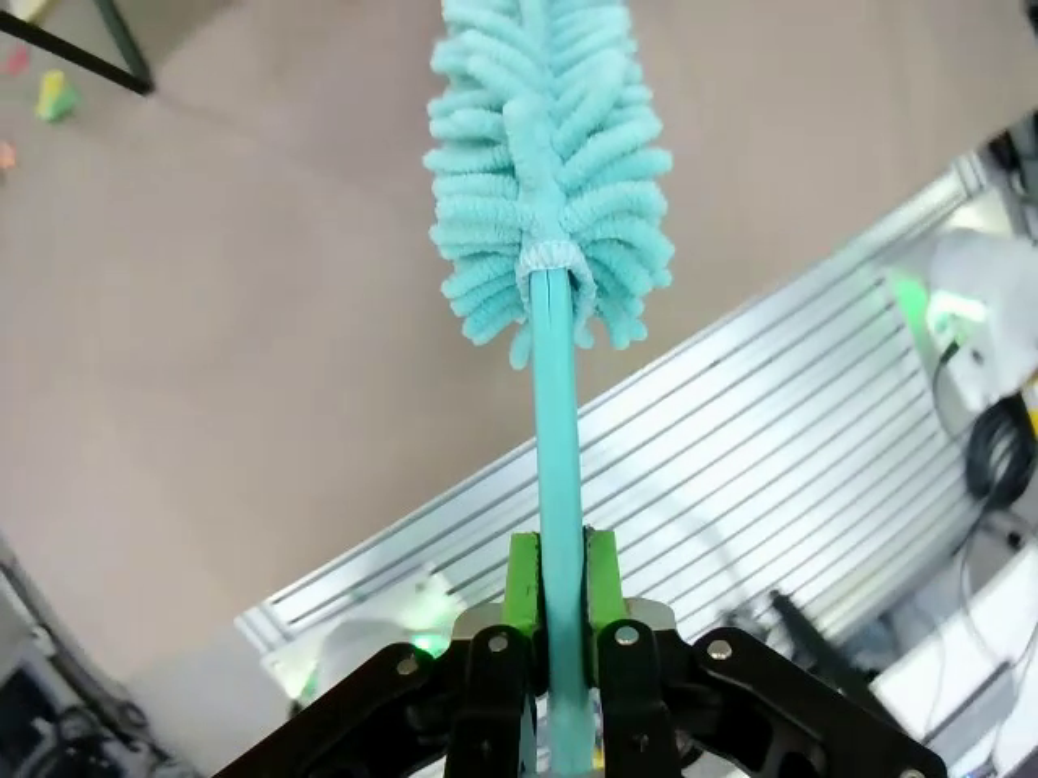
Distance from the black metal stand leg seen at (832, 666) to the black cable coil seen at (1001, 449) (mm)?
474 mm.

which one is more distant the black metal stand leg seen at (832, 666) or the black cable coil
The black cable coil.

